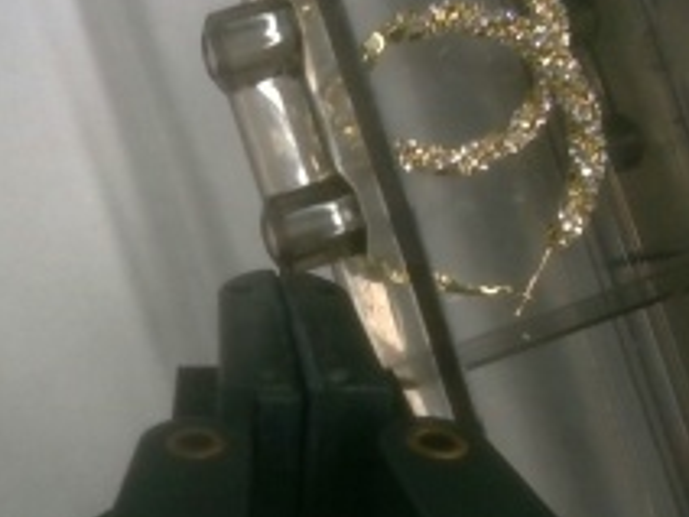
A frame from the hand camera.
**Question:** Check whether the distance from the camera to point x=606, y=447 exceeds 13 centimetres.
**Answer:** Yes.

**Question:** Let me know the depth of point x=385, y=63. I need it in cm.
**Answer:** About 15.3 centimetres.

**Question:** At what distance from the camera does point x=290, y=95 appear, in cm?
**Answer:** It's about 9.3 centimetres away.

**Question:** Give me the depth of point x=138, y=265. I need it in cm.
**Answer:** Roughly 12.8 centimetres from the viewpoint.

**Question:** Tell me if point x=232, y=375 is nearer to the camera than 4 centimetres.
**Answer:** No.

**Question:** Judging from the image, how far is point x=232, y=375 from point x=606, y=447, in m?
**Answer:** I'd say 0.111 metres.

